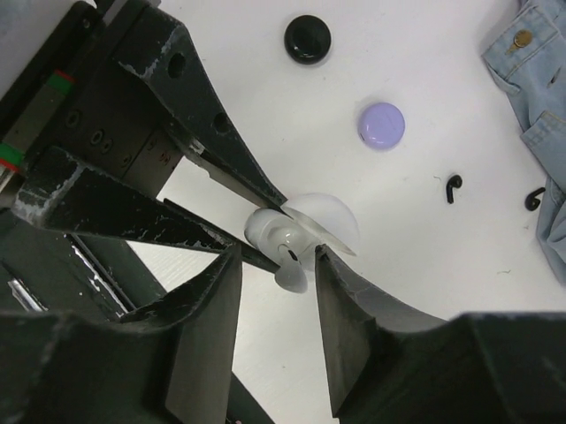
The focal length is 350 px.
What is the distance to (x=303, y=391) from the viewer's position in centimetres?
36.8

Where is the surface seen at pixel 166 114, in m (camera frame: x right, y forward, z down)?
(-0.045, 0.134, -0.038)

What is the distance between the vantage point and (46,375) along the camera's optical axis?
31 millimetres

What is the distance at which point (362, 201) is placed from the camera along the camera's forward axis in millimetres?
374

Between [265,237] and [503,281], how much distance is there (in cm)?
36.3

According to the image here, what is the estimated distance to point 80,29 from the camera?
95 mm

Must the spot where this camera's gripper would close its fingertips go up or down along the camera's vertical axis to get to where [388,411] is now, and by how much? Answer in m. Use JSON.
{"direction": "down", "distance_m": 0.019}

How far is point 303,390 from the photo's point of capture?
368mm

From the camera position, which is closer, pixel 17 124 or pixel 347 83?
pixel 17 124

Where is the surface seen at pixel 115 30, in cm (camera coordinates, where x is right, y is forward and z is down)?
(-4.7, 9.5, -5.1)

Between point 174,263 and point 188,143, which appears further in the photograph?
point 174,263

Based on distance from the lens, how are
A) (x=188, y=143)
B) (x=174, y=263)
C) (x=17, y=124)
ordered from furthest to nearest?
(x=174, y=263)
(x=188, y=143)
(x=17, y=124)

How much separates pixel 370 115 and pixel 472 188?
149 millimetres

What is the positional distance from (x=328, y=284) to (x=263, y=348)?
28.4 cm

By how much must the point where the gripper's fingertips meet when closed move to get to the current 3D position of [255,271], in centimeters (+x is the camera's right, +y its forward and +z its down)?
(-2.7, 21.1, 4.4)

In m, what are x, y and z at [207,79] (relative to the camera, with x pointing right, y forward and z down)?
(-0.026, 0.117, -0.046)

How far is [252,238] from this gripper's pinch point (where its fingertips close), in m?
0.015

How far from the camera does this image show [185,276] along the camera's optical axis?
0.353m

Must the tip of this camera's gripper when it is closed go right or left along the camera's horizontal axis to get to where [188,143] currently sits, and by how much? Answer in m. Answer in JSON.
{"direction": "left", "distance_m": 0.040}

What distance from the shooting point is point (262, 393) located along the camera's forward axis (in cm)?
36.3

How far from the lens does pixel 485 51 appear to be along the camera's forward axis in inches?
14.83

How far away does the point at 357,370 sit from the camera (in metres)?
0.069

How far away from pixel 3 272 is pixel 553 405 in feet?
1.367

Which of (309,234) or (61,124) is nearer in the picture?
(61,124)

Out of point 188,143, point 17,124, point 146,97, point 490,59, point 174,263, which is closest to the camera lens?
point 17,124

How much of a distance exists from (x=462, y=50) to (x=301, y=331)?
1.188 ft

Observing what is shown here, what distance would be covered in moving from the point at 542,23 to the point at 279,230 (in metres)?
0.395
